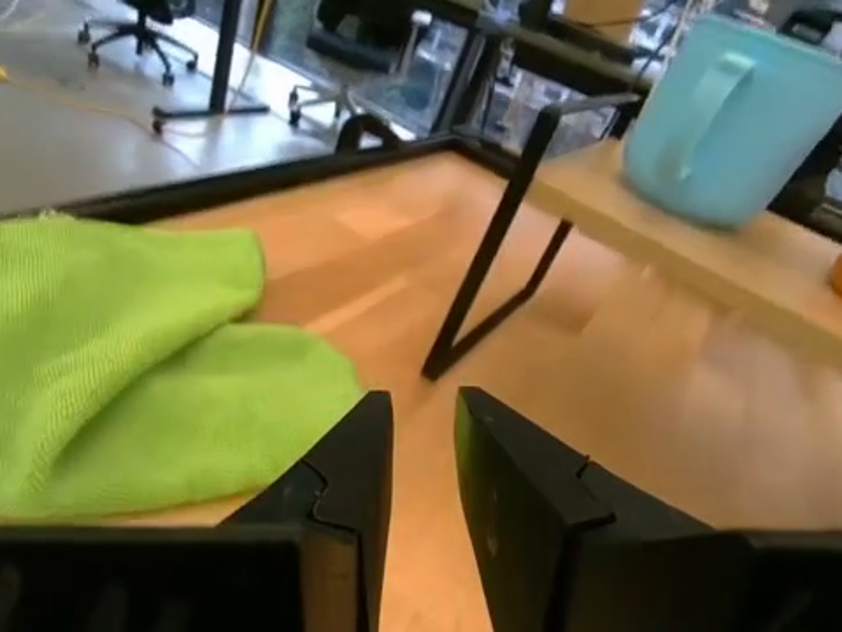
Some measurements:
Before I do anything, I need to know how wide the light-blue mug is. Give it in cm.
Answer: 8.2
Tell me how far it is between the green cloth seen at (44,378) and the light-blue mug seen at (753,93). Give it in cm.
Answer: 35.7
